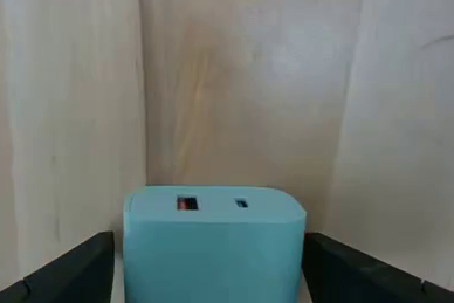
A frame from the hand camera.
[INFO] camera-to-mint-green cube @ (x=211, y=283) distance: 8.7 cm
[INFO] sideways offset of the mint-green cube @ (x=211, y=283) from fingertips: left: 0.2 cm
